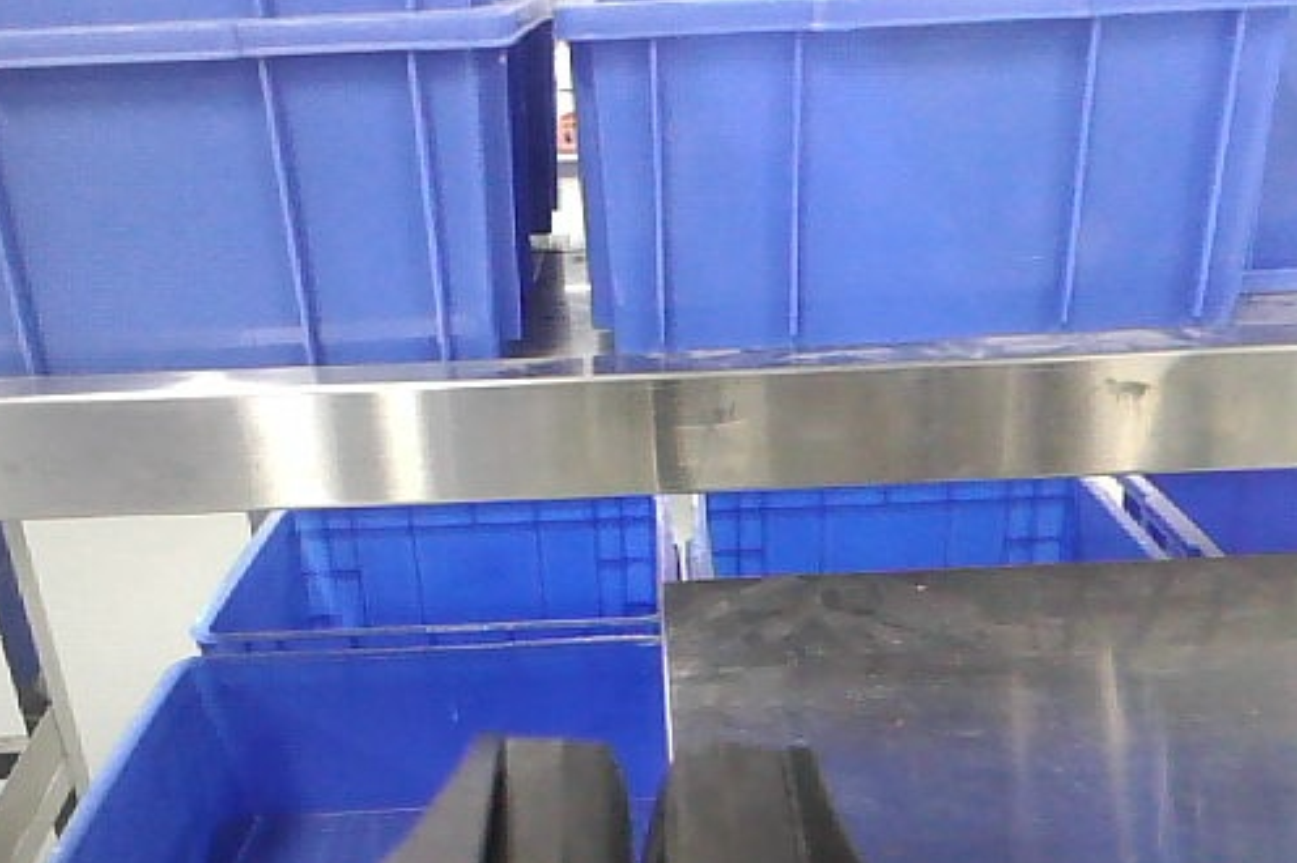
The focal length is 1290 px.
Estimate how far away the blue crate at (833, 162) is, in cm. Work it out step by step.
Actual span ≈ 32.6 cm
Endpoints: (585, 173), (1264, 144)
Span in pixels = √((1264 − 585)² + (173 − 144)²) = 680 px
Distance = focal length × actual span ÷ span in pixels = 1290 × 32.6 ÷ 680 = 61.8 cm
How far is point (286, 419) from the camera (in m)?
0.591
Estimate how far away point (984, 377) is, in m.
0.583
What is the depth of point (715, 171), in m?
0.630
